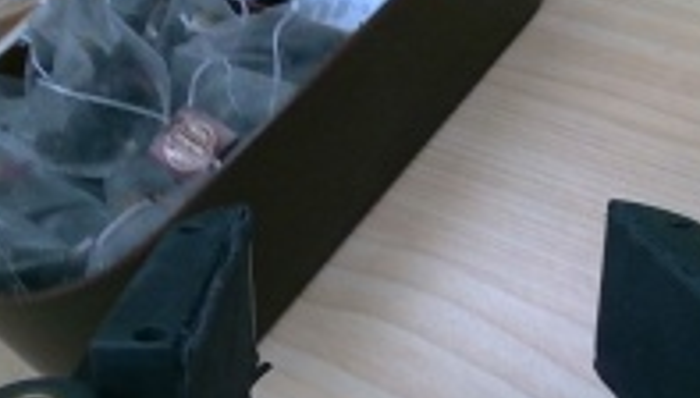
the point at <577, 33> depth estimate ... 29 centimetres
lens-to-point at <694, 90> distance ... 26 centimetres
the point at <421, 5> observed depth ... 23 centimetres
